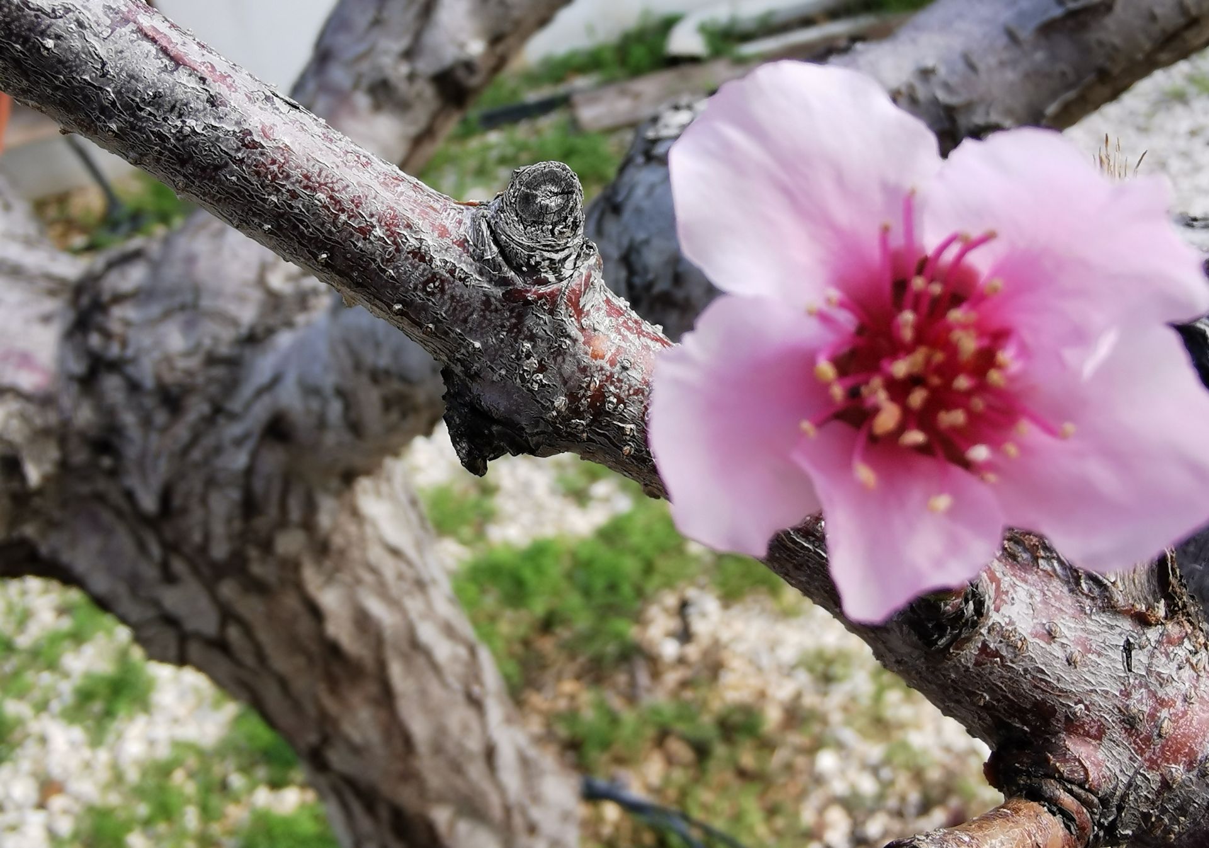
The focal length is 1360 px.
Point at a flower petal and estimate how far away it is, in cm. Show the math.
Pixel: (737, 423)
Edges: (725, 548), (749, 299)
Apparent span = √((749 - 725)² + (548 - 299)²) = 250 px
Actual span ≈ 1.6 cm
Distance = focal length · actual span / apparent span = 1360 · 1.6 / 250 = 8.7 cm
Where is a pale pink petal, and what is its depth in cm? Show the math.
Pixel: (794, 181)
Edges: (681, 246), (908, 115)
Apparent span = √((908 - 681)² + (246 - 115)²) = 262 px
Actual span ≈ 1.7 cm
Distance = focal length · actual span / apparent span = 1360 · 1.7 / 262 = 8.8 cm
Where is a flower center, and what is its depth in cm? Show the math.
Pixel: (927, 362)
Edges: (884, 227), (952, 502)
Apparent span = √((952 - 884)² + (502 - 227)²) = 283 px
Actual span ≈ 1.9 cm
Distance = focal length · actual span / apparent span = 1360 · 1.9 / 283 = 9.1 cm
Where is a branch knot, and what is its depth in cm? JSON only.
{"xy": [539, 220], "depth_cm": 11.3}
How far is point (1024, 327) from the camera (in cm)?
8.8
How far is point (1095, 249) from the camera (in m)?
0.085
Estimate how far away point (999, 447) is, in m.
0.088
